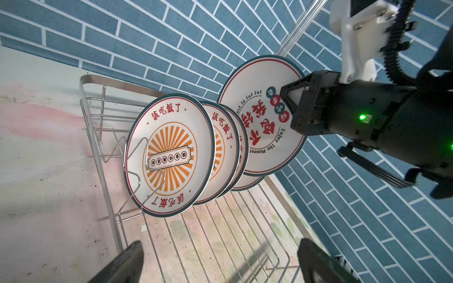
Relative distance to fingertips: is the rack at column 216, row 251 or the plate at column 178, row 152 closer?
=> plate
